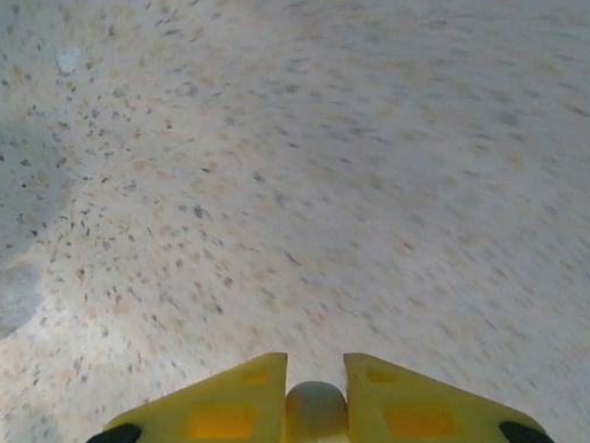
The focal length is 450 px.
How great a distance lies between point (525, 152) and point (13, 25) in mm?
197

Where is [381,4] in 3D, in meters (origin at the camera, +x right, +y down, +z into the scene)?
(0.032, -0.080, 0.162)

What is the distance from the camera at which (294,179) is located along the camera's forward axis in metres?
0.171

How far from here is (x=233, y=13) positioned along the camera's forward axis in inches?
6.43

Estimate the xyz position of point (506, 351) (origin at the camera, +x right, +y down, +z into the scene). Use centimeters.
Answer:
(8.6, 5.3, 17.9)

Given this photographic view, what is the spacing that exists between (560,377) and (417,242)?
0.272ft

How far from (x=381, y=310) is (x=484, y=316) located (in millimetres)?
42

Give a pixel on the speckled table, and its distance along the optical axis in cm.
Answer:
(401, 160), 17.0 cm

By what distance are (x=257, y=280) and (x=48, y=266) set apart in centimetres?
8.1

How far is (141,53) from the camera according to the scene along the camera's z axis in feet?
0.543

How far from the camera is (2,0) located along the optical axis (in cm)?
16.4

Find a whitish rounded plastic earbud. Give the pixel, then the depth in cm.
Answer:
(317, 425), 8.6 cm

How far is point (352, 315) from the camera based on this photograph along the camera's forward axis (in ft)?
0.583

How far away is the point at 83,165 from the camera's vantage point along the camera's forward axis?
17.1 cm

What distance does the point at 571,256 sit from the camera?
174mm

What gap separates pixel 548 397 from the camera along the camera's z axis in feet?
0.596
